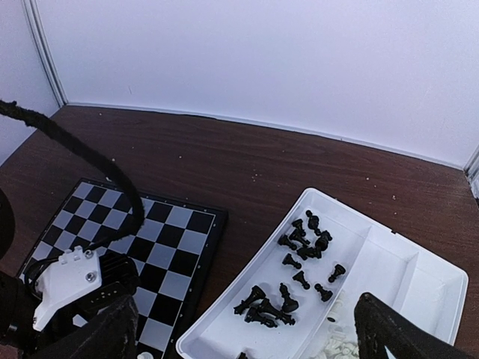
TCP to the board seen at (172,250) along tool axis:
18.2 centimeters
gripper tip distance to the white divided tray seen at (420,284):
31.7 centimeters
lateral gap to the board seen at (172,250):
9.3 centimeters to the left
